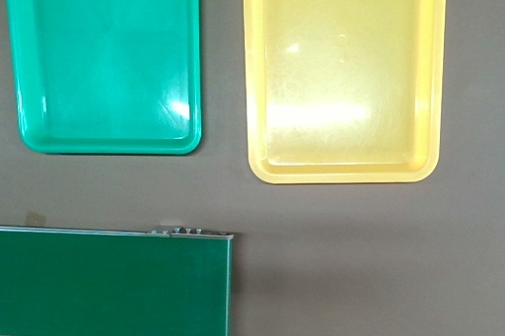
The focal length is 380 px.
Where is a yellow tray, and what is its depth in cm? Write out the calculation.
Position in the image: (345, 73)
Endpoints: (247, 81), (441, 81)
Size in the image = 441 - 247 = 194 px
Physical size ≈ 26.6 cm
Distance from the camera = focal length · physical size / size in the image = 380 · 26.6 / 194 = 52.1 cm
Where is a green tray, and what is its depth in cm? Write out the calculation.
Position in the image: (108, 64)
Endpoints: (13, 67), (200, 67)
Size in the image = 200 - 13 = 187 px
Physical size ≈ 25.5 cm
Distance from the camera = focal length · physical size / size in the image = 380 · 25.5 / 187 = 51.8 cm
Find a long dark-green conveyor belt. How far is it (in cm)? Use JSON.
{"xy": [89, 286], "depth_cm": 51.1}
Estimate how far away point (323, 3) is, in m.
0.521
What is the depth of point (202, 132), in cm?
54.7
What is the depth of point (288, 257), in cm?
57.5
